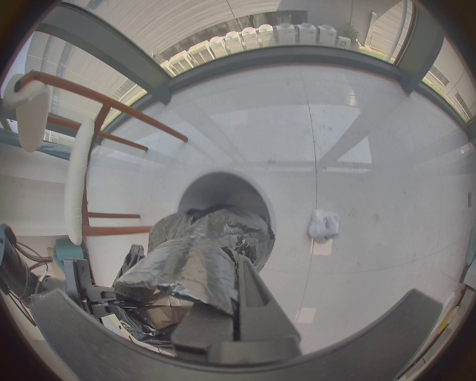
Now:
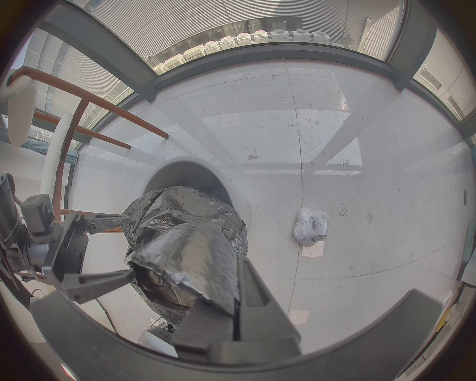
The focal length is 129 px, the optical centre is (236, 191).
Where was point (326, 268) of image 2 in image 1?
[336, 264]
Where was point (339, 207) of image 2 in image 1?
[349, 209]
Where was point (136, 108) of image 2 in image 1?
[150, 109]
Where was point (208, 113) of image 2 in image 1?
[226, 117]
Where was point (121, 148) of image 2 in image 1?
[138, 150]
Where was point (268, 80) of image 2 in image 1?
[283, 85]
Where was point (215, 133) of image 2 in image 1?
[234, 137]
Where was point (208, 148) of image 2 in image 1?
[228, 152]
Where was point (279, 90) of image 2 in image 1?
[294, 96]
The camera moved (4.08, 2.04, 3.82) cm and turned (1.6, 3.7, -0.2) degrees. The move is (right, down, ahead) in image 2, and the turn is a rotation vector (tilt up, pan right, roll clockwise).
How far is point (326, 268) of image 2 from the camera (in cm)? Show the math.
Same point in image 1: (336, 264)
Lens distortion: too large to triangulate
Depth ≈ 32.5 cm
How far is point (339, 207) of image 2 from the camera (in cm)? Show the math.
Same point in image 1: (349, 209)
Lens distortion: too large to triangulate
Depth ≈ 33.7 cm
